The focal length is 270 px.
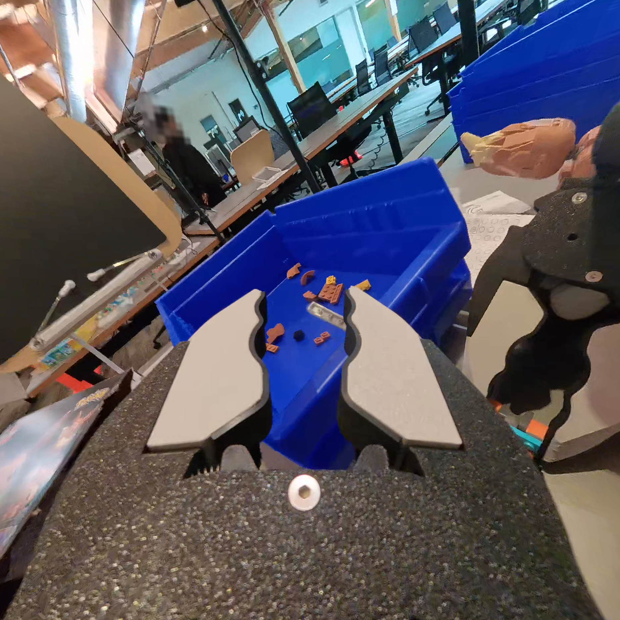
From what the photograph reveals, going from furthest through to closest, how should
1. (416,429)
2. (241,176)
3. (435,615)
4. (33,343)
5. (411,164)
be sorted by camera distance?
(241,176), (33,343), (411,164), (416,429), (435,615)

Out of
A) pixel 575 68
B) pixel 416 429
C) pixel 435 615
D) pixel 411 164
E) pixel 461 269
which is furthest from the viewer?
pixel 575 68

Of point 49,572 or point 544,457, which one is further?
point 544,457

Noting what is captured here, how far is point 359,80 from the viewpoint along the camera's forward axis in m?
4.420

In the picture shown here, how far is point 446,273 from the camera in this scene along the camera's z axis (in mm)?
199

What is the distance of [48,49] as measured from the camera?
3685 mm

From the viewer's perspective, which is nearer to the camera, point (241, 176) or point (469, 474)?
point (469, 474)

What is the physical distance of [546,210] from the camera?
0.150m

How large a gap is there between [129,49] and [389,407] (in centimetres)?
505.7

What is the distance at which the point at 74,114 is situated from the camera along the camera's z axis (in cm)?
459.7

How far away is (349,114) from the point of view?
2.334 meters

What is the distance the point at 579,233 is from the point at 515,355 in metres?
0.109

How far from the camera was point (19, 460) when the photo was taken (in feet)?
1.048

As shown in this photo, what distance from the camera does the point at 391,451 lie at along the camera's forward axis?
6.5 cm

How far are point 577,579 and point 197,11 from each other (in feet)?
25.230

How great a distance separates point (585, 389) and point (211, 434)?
0.605 ft

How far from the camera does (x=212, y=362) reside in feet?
0.272

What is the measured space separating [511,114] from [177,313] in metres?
0.694

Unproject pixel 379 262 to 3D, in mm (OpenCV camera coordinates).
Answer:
(75, -51, 289)

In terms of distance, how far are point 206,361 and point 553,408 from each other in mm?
227

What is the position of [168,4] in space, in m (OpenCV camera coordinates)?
(-2.368, -5.101, 4.459)

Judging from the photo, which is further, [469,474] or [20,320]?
[20,320]

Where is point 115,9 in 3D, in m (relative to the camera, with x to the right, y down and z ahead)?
(-2.173, -3.350, 2.966)
